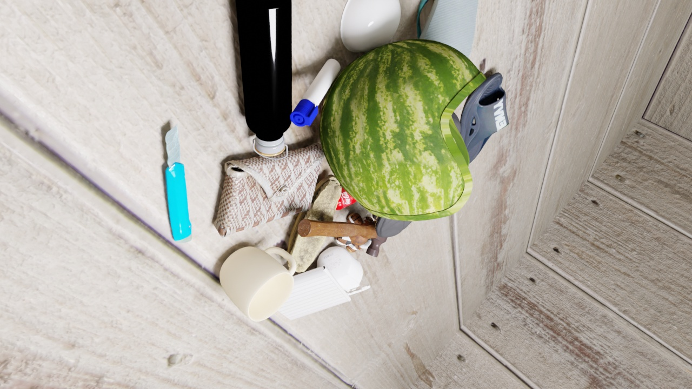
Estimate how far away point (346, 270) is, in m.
1.04
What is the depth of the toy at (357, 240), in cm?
106.4
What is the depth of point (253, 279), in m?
0.77
